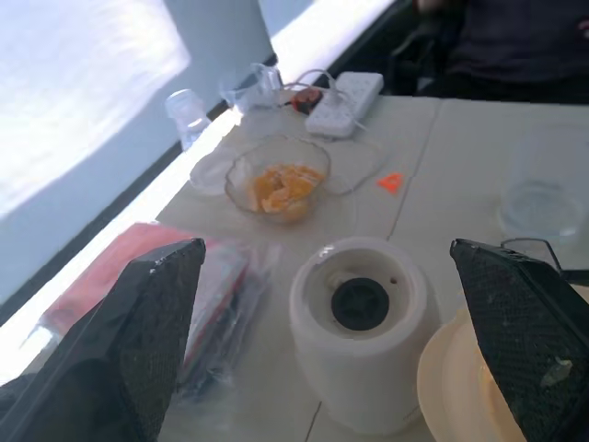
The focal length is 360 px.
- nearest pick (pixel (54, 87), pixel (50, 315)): pixel (50, 315)
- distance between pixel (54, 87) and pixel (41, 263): 32.5 cm
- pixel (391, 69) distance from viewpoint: 101.7 cm
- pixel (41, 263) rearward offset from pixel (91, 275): 18.7 cm
